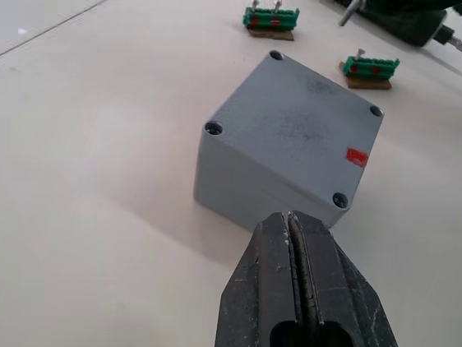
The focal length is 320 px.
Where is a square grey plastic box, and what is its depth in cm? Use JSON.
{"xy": [286, 145], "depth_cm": 14.3}
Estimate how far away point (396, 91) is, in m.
0.28
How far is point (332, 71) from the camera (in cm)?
27.1
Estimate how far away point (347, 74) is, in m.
0.26
